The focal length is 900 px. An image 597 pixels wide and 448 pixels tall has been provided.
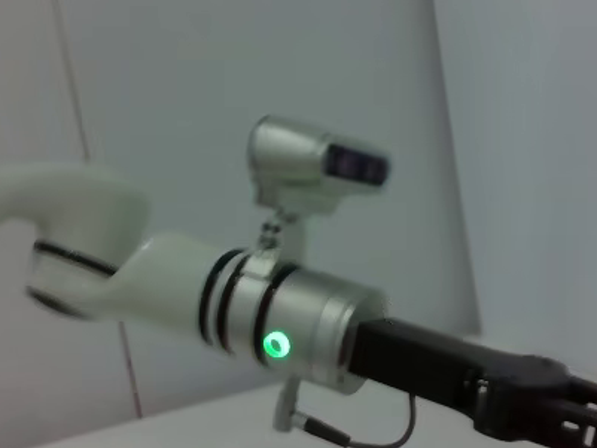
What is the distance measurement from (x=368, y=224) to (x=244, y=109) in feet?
0.545

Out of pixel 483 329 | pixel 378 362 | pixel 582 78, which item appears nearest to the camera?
pixel 378 362

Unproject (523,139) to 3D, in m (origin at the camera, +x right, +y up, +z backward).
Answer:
(0.194, 0.073, -0.784)

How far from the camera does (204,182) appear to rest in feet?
2.755

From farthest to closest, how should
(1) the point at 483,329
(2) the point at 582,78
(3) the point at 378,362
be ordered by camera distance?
(1) the point at 483,329 > (2) the point at 582,78 > (3) the point at 378,362

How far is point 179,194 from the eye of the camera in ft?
2.738

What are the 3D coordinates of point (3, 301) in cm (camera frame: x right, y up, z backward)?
(-26.3, -6.9, -80.4)

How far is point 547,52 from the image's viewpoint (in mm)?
734

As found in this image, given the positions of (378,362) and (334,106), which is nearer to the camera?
(378,362)

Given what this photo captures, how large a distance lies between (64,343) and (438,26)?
0.462m

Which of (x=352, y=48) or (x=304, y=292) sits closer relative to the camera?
(x=304, y=292)

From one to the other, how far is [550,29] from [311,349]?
0.395 m

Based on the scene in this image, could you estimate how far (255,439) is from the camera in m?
0.751

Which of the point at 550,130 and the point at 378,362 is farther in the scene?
the point at 550,130

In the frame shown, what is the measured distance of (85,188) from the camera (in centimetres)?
51.7

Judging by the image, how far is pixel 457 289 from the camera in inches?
35.98

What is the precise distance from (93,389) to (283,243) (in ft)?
1.345

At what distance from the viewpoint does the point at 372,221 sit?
886mm

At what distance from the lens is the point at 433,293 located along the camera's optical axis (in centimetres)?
91.0

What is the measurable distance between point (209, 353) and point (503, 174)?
323 millimetres

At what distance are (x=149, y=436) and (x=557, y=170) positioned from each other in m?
0.416

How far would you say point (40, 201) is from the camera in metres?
0.510

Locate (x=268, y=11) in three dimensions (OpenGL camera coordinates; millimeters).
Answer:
(-28, 197, -835)
